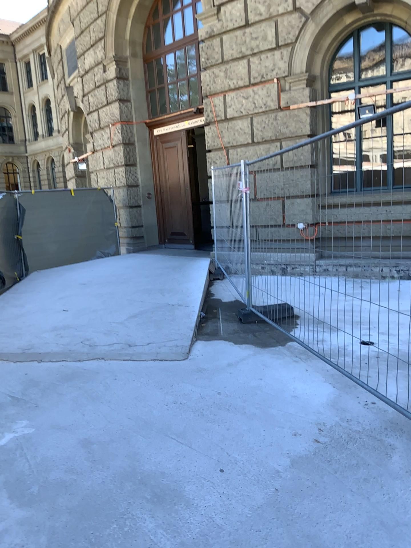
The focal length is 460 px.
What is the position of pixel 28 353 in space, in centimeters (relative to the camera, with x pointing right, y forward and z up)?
(-185, 475, -84)

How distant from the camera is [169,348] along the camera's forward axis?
4.65 m

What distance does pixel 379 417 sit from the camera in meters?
3.02

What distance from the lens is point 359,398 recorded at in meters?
3.35

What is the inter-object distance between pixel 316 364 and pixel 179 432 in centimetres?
171

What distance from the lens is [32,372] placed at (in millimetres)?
4215

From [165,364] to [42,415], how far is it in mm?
1294

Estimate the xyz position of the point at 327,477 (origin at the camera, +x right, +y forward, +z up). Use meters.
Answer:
(0.63, 2.39, -1.07)

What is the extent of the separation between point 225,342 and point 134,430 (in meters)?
2.00

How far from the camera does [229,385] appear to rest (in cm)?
370

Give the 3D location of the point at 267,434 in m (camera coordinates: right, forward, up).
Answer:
(0.38, 2.85, -1.01)

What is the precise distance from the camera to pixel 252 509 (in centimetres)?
216

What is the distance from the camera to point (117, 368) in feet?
13.9

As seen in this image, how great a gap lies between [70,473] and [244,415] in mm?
1185

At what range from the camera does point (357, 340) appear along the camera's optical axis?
4445mm

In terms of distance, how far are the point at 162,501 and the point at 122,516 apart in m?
0.21

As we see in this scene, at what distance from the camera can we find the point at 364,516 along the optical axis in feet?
6.86
